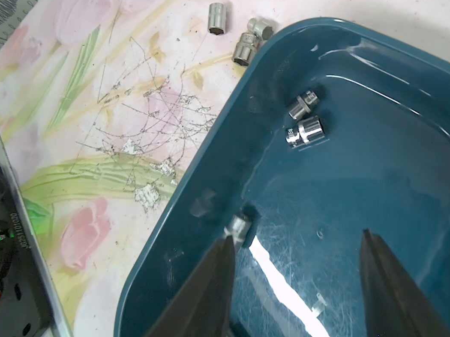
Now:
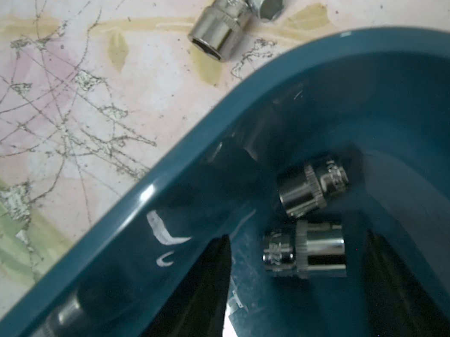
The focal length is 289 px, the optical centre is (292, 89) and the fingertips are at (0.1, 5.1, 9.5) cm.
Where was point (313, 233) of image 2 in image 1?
[305, 123]
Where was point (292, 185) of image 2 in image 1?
[292, 106]
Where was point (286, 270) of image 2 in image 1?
[299, 145]
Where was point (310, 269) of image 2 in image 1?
[309, 142]
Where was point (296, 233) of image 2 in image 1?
[299, 126]
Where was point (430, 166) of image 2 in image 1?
[354, 79]
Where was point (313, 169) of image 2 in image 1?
[301, 97]
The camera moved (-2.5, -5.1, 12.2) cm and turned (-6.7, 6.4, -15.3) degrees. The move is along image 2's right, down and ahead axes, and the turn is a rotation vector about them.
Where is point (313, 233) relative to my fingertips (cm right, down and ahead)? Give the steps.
Match in image 1: (305, 123)
Lens distortion: small
With the camera's turn undone = (305, 123) rotated by (6.7, -6.4, 15.3) degrees = (268, 87)
Disparity in y = 87 - 233 = -146 px
Pixels from centre = 87 - 89 = -2 px
Depth = (focal length * move down - pixels from centre * move ahead) / disparity = (289 * (-5.1) - (-2) * 12.2) / (-146) = (-1473.9 - (-24.4)) / (-146) = -1449.5 / (-146) = 9.9 cm
Right of the camera ~ 0.7 cm
Down from the camera ~ 4.6 cm
Offset = (right, down, depth) - fingertips = (0.7, 4.6, 9.9) - (0.1, 5.1, 9.5) = (0.6, -0.5, 0.4) cm
Between the fingers? maybe
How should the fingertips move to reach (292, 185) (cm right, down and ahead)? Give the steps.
Match in image 1: (292, 106)
Lens distortion: small
With the camera's turn undone = (292, 106) rotated by (6.7, -6.4, 15.3) degrees = (260, 68)
Disparity in y = 68 - 185 = -117 px
Pixels from centre = 68 - 89 = -21 px
Depth = (focal length * move down - pixels from centre * move ahead) / disparity = (289 * (-5.1) - (-21) * 12.2) / (-117) = (-1473.9 - (-256.2)) / (-117) = -1217.7 / (-117) = 10.4 cm
Right of the camera ~ 0.0 cm
Down from the camera ~ 3.2 cm
Offset = (right, down, depth) - fingertips = (0.0, 3.2, 10.4) - (0.1, 5.1, 9.5) = (-0.1, -1.9, 0.9) cm
Between the fingers? no
